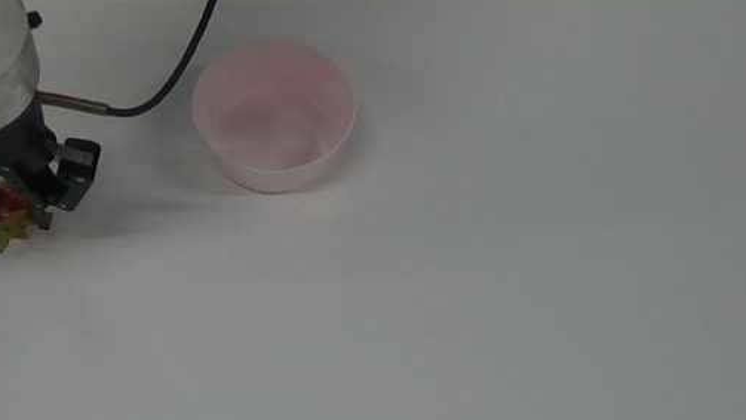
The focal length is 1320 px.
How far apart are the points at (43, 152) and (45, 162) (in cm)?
0.8
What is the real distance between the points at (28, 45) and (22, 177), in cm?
13.7
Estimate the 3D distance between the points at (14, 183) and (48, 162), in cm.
3.6
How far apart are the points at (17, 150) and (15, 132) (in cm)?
1.8
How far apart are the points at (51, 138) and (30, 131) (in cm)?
4.1
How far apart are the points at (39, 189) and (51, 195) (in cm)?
1.2
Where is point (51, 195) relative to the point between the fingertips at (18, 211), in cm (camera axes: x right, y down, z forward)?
3.4, -0.5, -5.2
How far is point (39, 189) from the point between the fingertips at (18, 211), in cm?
6.7
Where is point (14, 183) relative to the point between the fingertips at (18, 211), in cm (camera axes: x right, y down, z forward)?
1.6, -0.8, -8.2
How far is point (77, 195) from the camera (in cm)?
87.6
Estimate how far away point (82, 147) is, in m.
0.86
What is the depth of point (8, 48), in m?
0.71
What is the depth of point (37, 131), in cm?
81.7
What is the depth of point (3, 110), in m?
0.75
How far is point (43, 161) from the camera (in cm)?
84.2
